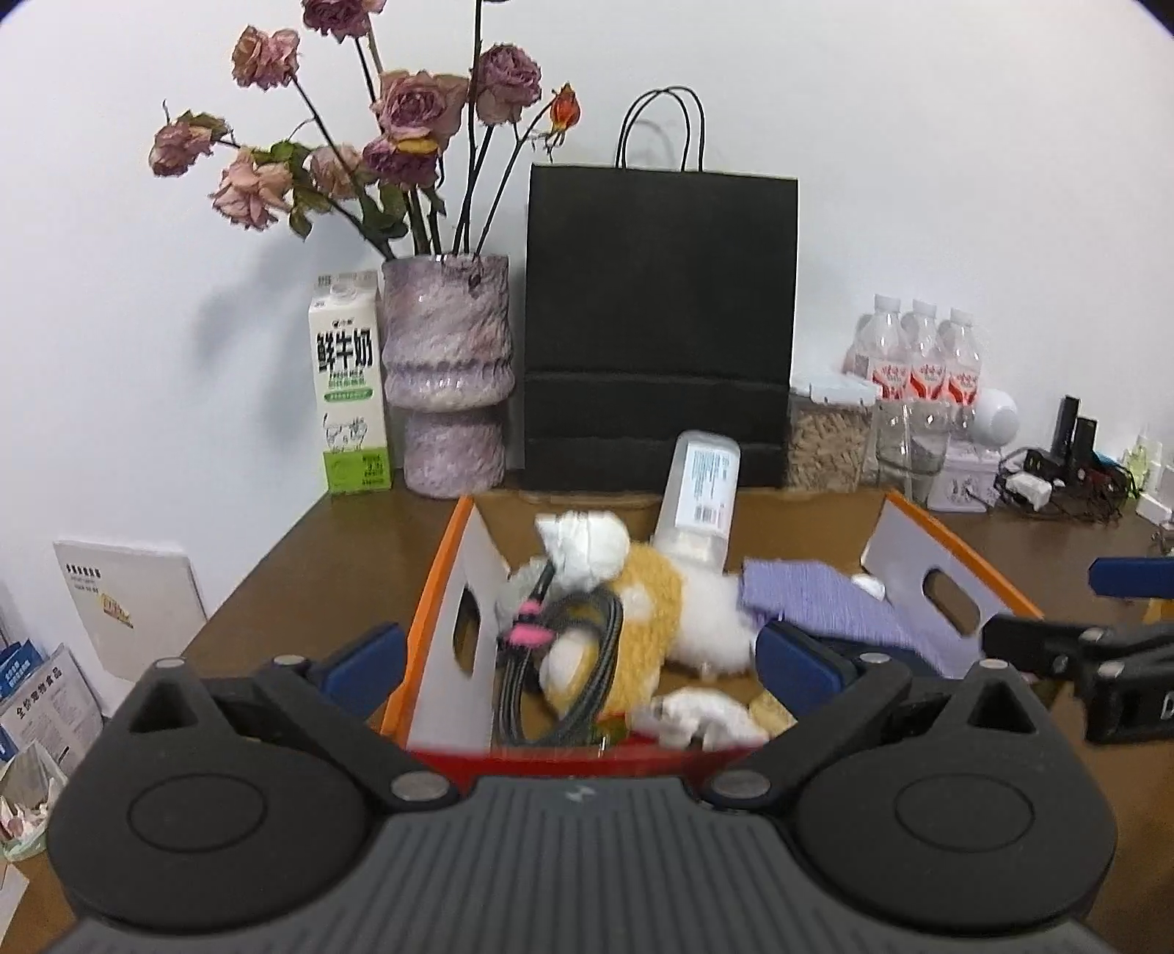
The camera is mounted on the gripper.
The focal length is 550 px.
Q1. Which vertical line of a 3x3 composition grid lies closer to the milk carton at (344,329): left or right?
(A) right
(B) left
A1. B

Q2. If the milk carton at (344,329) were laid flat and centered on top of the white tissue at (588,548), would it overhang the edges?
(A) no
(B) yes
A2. B

